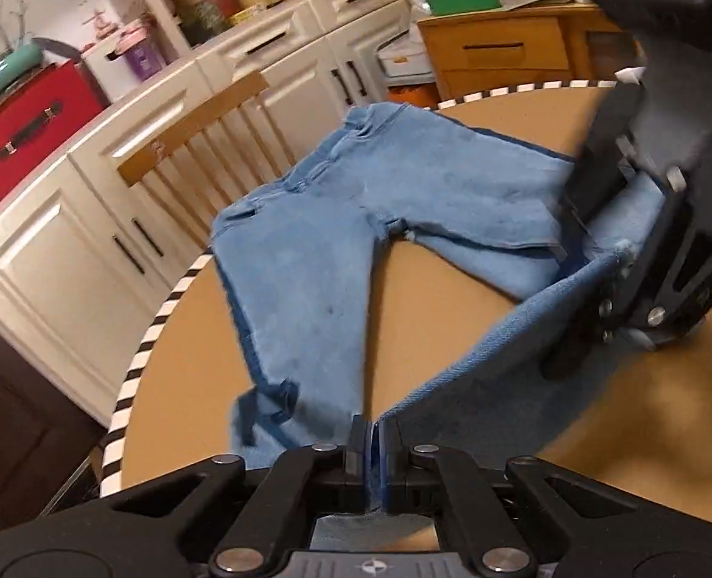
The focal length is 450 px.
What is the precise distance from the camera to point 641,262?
0.480 ft

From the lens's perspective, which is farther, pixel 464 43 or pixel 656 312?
pixel 464 43

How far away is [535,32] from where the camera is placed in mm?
855

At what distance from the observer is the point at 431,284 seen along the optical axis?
16.37 inches

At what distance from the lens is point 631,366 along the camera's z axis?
0.267 metres

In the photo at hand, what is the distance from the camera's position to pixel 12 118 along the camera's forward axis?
84.1 cm

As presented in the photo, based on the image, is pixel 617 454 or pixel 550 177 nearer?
pixel 617 454

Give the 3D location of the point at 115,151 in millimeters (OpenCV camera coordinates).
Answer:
(-632, -370, 1026)

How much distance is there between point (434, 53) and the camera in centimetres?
109.9

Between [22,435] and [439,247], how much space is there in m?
1.870

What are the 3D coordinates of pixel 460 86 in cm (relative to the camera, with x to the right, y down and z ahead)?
(28.2, -56.4, 113.2)

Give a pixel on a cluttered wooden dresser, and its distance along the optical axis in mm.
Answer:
(492, 54), 984 mm

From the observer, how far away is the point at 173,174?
3.623ft

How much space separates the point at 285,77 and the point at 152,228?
23.29 inches

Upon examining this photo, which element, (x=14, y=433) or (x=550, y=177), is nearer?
(x=550, y=177)

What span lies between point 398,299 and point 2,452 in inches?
74.62

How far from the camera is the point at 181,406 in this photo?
0.440 metres

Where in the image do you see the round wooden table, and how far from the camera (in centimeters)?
(704, 442), 20.6 centimeters

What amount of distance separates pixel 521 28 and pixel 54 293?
1.343 meters
